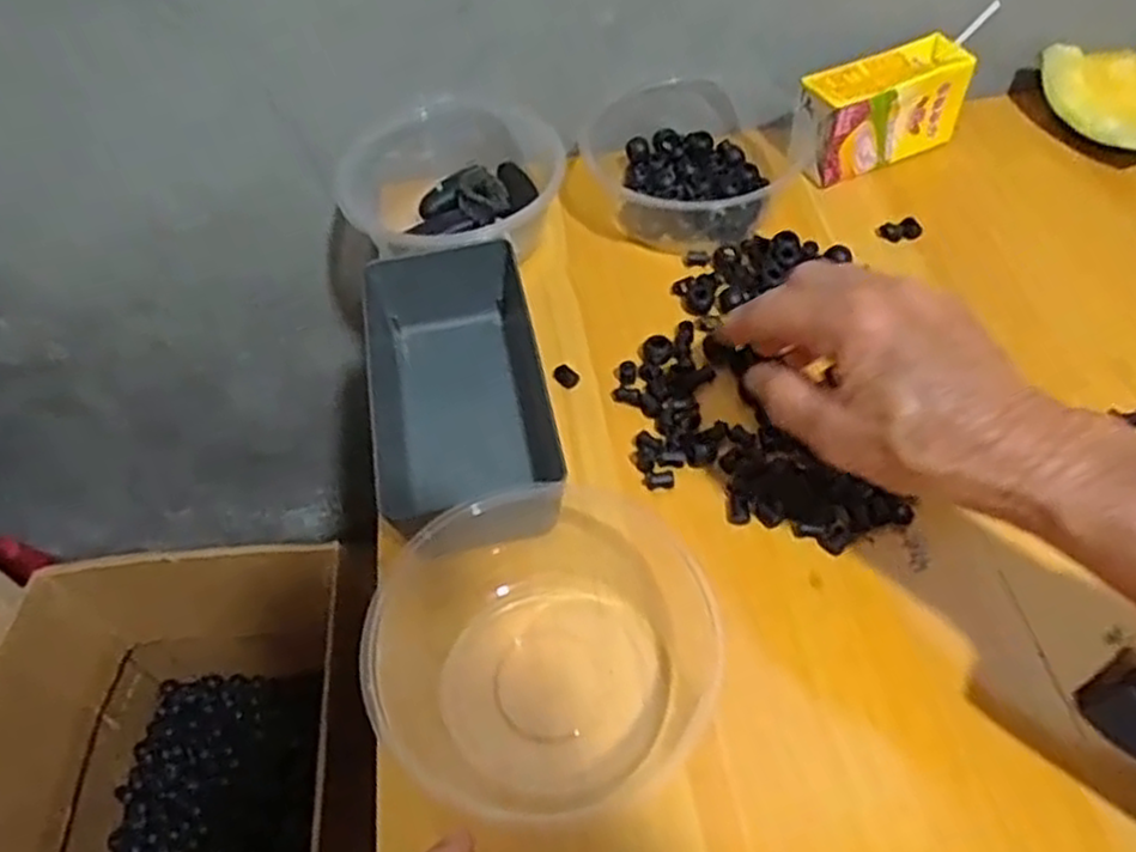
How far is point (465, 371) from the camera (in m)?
0.455
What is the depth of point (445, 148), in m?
0.551
